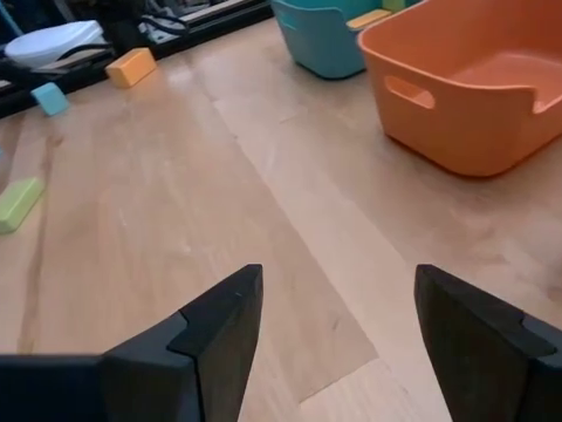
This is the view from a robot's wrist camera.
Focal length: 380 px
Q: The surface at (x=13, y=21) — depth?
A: Looks like 215.3 centimeters.
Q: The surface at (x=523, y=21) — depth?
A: Looks like 34.1 centimeters.
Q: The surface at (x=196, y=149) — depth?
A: Looks like 38.0 centimeters.
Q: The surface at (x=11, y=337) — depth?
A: Looks like 26.2 centimeters.
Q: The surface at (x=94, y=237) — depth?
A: Looks like 31.8 centimeters.
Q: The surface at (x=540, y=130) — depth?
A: Looks like 23.6 centimeters.
